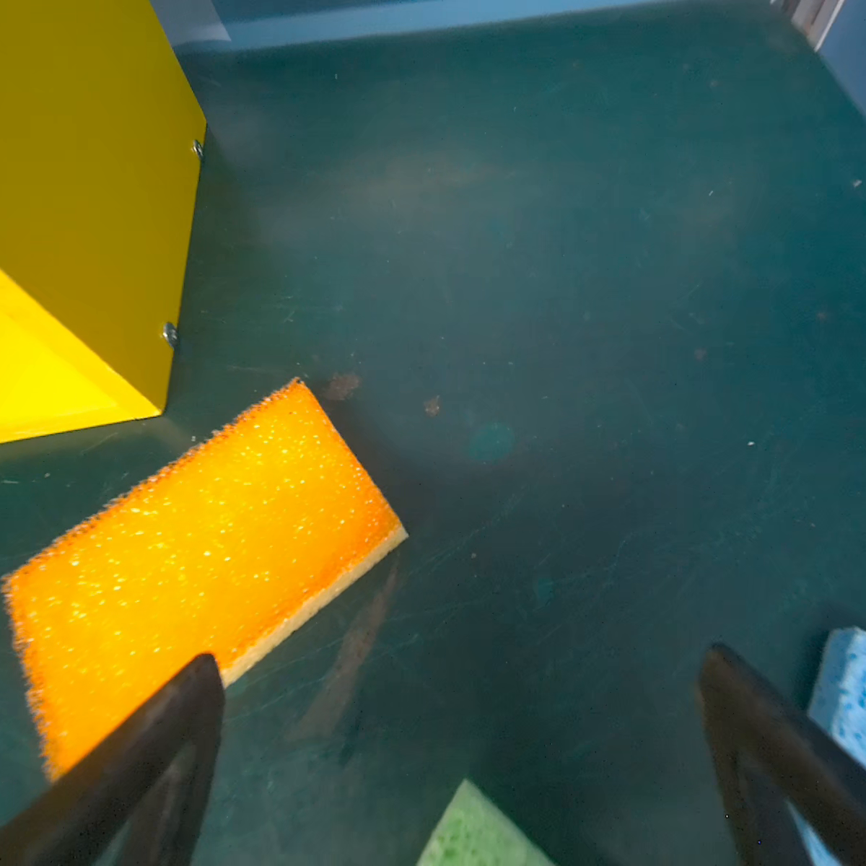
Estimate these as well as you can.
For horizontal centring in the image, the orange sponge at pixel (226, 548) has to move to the right.
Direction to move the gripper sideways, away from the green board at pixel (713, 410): left.
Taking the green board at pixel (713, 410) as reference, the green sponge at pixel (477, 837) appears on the left side in the photo.
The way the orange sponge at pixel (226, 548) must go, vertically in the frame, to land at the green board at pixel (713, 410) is up.
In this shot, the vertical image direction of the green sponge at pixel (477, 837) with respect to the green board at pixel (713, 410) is down.
